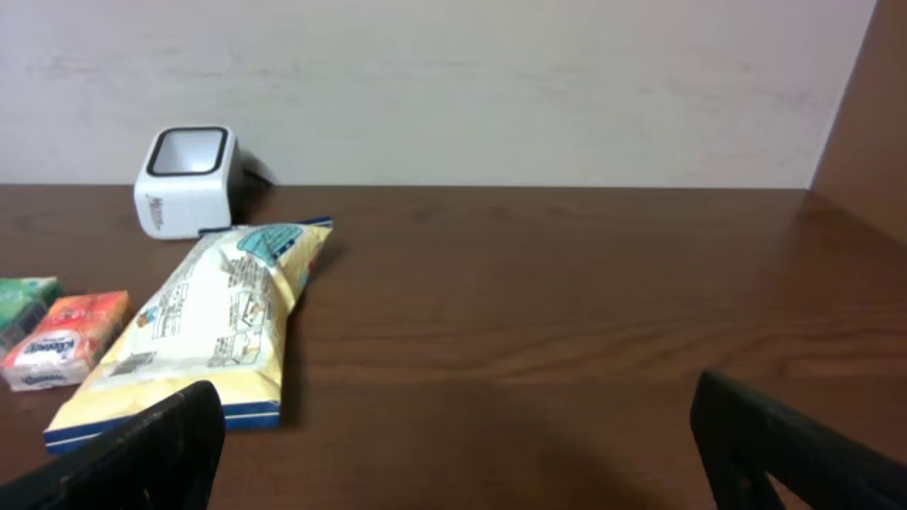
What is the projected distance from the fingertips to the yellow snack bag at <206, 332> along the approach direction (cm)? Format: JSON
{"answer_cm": 18.3}

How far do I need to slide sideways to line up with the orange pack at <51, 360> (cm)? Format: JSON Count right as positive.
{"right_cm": -25.7}

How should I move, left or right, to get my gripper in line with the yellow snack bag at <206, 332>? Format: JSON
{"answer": "left"}

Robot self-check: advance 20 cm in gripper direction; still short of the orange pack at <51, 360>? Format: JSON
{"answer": false}

